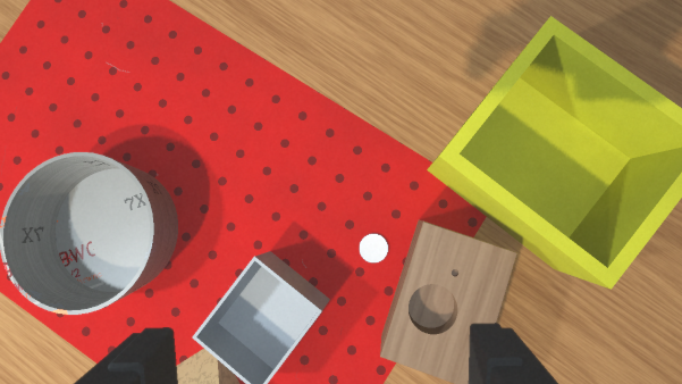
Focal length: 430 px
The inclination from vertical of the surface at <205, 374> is 45 deg.
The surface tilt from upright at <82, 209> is 90 deg.
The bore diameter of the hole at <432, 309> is 3.1 centimeters.
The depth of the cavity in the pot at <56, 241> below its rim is 4.1 centimeters.
